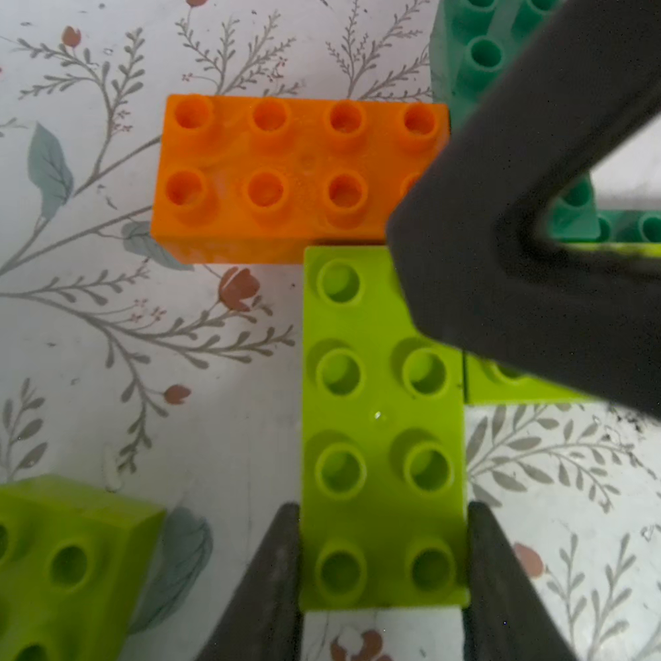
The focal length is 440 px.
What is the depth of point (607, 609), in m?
0.110
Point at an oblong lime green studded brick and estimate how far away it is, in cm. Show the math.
Position in the image: (383, 382)
Edge pixels: (303, 429), (463, 426)
Apparent span = sqrt((463 - 303)^2 + (429 - 426)^2) = 160 px
Real span: about 3.0 cm
Distance = focal length * real span / apparent span = 440 * 3.0 / 160 = 8.2 cm
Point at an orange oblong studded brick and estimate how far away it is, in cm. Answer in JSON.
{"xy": [277, 175], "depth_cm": 9.5}
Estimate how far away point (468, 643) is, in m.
0.095
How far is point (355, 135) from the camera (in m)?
0.097
